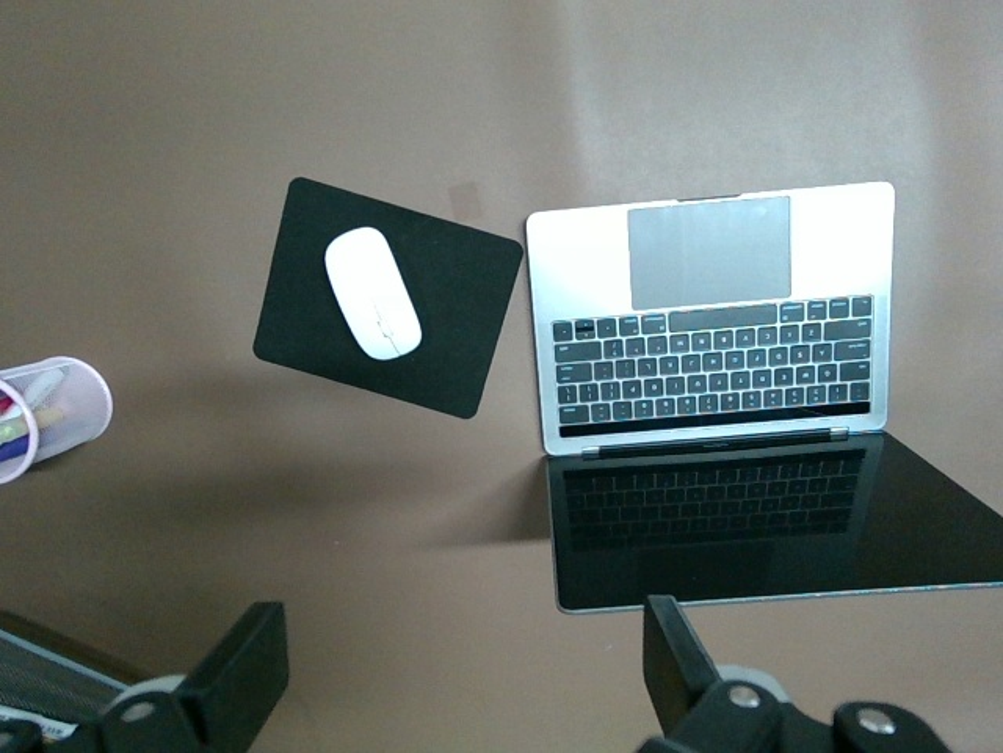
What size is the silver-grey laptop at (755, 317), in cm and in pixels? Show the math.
True span ≈ 30.0 cm
Edges: (534, 336), (889, 307)
Span in the image = √((889 - 534)² + (336 - 307)²) = 356 px
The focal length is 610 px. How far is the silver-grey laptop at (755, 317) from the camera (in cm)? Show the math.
Distance from the camera = focal length · true span / span in the image = 610 · 30.0 / 356 = 51.4 cm
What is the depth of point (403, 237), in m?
0.514
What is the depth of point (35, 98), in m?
0.502
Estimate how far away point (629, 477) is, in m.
0.503
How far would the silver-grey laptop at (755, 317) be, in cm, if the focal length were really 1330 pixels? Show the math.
Distance from the camera = focal length · true span / span in the image = 1330 · 30.0 / 356 = 112.1 cm
